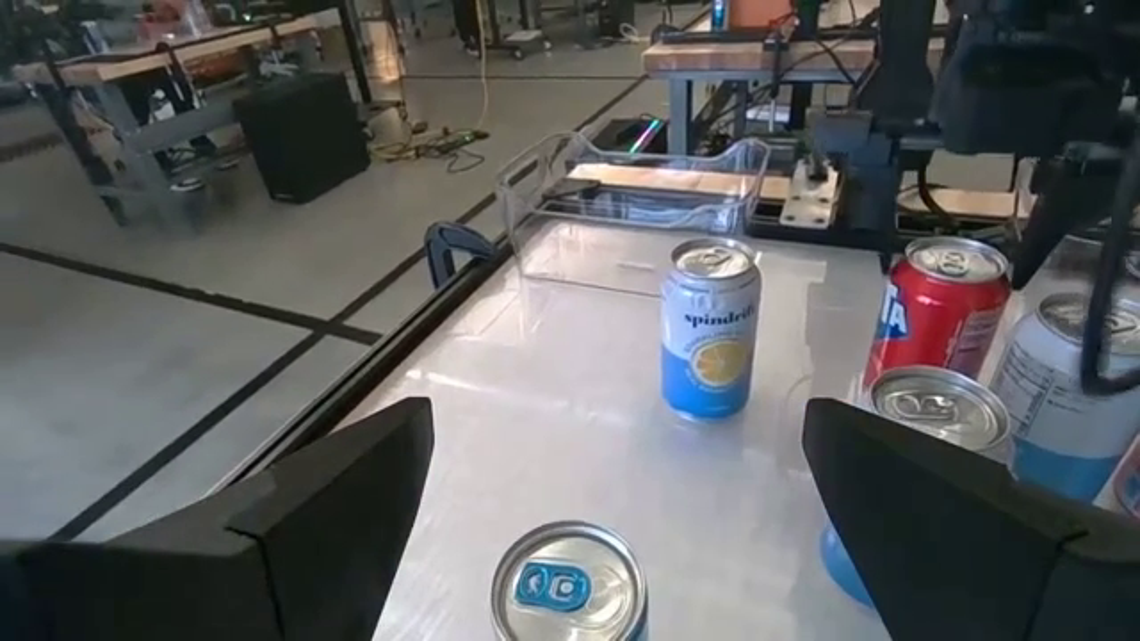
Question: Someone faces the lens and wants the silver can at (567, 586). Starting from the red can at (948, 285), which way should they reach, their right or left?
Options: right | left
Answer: right

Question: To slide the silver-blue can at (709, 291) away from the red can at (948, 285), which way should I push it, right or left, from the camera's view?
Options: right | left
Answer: left

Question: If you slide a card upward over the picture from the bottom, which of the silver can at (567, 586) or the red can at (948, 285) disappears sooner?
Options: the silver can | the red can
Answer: the silver can

